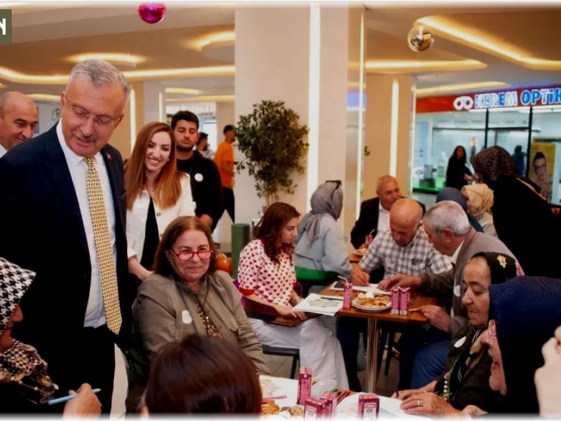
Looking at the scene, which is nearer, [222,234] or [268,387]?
[268,387]

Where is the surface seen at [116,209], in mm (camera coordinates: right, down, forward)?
(-587, -4, 2056)

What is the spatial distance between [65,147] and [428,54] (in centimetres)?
1010

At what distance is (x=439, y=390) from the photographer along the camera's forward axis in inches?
95.6

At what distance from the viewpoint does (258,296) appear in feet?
11.9

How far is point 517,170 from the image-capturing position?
14195 mm

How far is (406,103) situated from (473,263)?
34.1 feet

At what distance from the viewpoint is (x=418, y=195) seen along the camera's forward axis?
17.4 meters

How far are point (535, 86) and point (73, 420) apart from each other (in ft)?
46.5

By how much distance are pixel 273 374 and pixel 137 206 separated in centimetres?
182

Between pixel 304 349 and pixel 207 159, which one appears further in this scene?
pixel 207 159

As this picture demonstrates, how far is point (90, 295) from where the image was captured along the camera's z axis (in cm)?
195

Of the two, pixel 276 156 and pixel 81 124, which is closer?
pixel 81 124

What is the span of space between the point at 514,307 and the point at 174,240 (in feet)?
4.90

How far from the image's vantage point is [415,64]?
12.0m

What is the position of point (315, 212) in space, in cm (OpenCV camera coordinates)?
(26, 2, 432)

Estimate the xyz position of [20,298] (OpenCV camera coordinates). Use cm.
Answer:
(-73, 25, 160)

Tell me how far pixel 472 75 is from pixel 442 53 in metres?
2.26

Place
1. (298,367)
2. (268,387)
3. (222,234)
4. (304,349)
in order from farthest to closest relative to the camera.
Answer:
(222,234) > (298,367) > (304,349) > (268,387)

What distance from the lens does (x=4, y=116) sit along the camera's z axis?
8.93 ft

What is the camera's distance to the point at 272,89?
6.74 meters

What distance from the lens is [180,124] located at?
4394 millimetres

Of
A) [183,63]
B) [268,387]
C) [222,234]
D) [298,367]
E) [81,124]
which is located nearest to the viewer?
[81,124]
